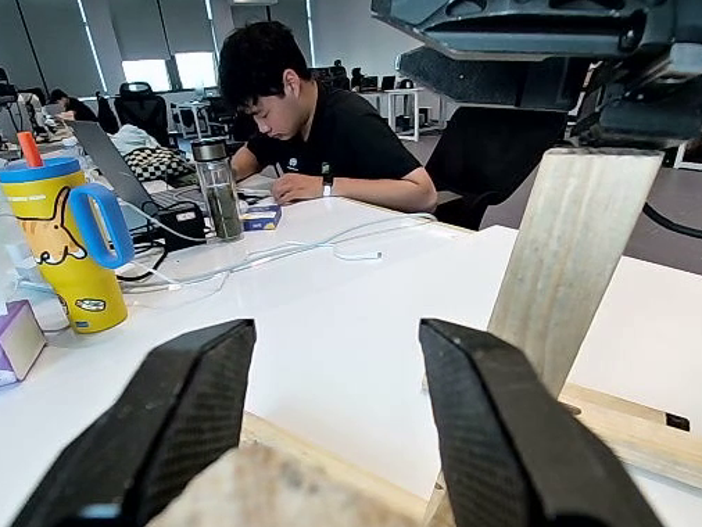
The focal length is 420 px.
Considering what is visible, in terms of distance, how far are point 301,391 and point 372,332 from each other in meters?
0.125

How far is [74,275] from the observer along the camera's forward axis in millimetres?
488

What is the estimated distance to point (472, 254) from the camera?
673 mm

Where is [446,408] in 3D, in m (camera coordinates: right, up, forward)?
(0.019, -0.029, 0.082)

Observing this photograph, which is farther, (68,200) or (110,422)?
(68,200)

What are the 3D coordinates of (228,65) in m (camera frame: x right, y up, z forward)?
(-0.288, 0.457, 1.016)

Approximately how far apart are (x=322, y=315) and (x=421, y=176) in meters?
0.634

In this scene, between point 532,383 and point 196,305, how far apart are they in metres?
0.560

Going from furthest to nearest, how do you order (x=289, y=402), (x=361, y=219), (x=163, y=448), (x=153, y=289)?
(x=361, y=219) → (x=153, y=289) → (x=289, y=402) → (x=163, y=448)

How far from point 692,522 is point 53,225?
0.616 meters

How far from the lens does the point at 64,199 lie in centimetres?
46.1

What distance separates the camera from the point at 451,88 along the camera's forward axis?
0.161 m

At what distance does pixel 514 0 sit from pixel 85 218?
495 mm

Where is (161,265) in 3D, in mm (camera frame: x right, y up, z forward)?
(-328, -4, 715)

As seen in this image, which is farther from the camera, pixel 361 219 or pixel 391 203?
pixel 391 203

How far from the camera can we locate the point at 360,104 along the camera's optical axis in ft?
3.687

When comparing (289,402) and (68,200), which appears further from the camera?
(68,200)

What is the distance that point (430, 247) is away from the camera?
710mm

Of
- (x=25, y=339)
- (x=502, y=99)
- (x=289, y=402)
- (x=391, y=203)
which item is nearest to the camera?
(x=502, y=99)

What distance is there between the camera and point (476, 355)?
0.235 ft

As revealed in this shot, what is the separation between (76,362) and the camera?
46.0 centimetres

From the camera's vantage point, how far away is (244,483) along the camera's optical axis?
0.198 feet

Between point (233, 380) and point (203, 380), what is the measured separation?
0.016 m
